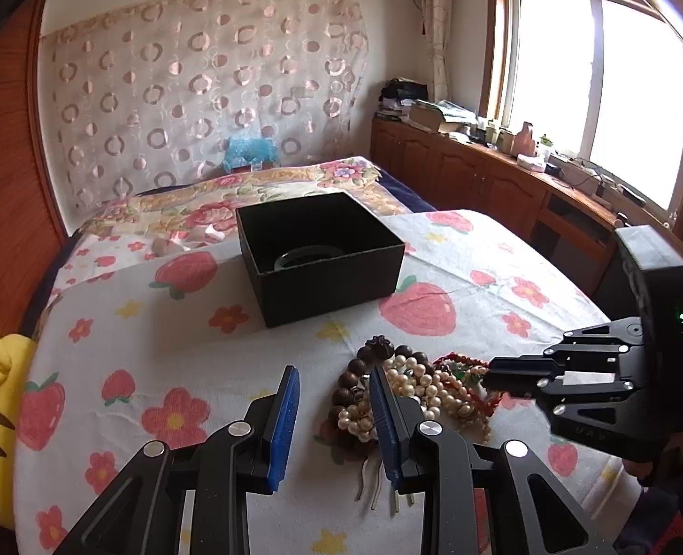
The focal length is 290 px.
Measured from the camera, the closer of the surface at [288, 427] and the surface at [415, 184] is the surface at [288, 427].
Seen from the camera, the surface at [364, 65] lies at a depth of 174 cm.
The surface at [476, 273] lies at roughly 32 cm from the camera.
